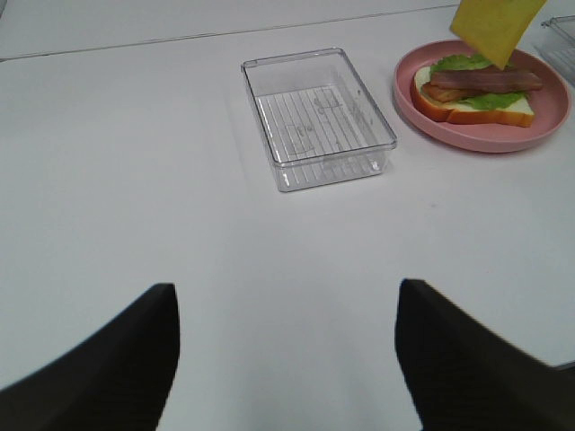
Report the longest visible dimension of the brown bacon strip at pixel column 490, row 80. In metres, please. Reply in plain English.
Lengthwise, the brown bacon strip at pixel column 490, row 80 comes in at around 0.137 metres.

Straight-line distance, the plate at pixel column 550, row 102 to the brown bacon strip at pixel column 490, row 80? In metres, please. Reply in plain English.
The brown bacon strip at pixel column 490, row 80 lies at a distance from the plate at pixel column 550, row 102 of about 0.083 metres.

